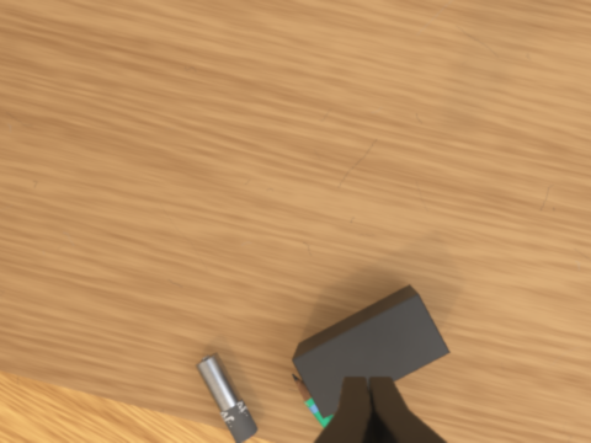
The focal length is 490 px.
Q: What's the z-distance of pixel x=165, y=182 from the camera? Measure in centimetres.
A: Around 29.5 cm.
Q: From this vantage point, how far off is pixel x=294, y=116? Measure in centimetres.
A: Around 28.7 cm.
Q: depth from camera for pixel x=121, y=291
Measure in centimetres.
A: Around 29.8 cm.
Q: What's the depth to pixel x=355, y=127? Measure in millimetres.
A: Around 283 mm.
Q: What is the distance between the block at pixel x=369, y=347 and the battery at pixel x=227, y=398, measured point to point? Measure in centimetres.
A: Around 8.9 cm.
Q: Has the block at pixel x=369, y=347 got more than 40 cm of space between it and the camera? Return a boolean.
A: False
